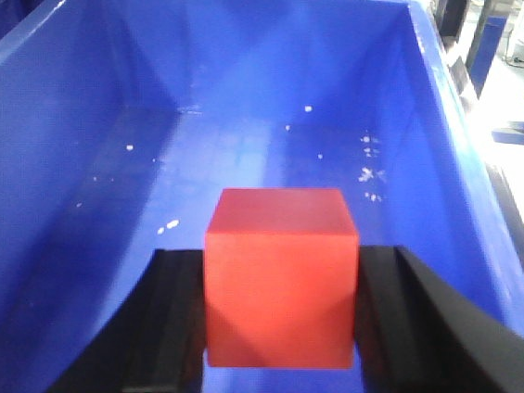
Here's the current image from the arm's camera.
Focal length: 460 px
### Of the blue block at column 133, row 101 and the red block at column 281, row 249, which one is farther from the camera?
The blue block

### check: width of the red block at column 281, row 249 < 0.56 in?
No

